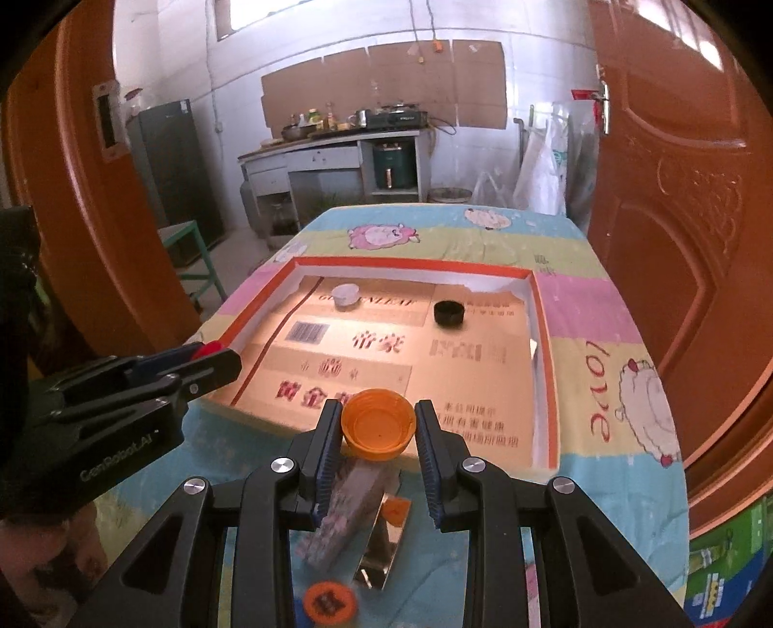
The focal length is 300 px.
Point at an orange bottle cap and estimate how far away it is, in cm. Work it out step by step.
Location: (378, 427)
Edge pixels: (378, 388), (378, 461)
Apparent span = 461 - 388 = 73 px
Actual span ≈ 3.0 cm
Distance = focal length * actual span / apparent span = 300 * 3.0 / 73 = 12.3 cm
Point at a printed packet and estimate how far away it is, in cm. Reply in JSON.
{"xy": [348, 512], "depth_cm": 15.4}
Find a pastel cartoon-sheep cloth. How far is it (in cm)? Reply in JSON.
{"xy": [628, 386], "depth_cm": 20.4}
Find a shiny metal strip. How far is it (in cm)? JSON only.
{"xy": [381, 546], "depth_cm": 13.7}
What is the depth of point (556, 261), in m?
0.38
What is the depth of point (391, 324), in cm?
29.3
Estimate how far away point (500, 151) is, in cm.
159.5
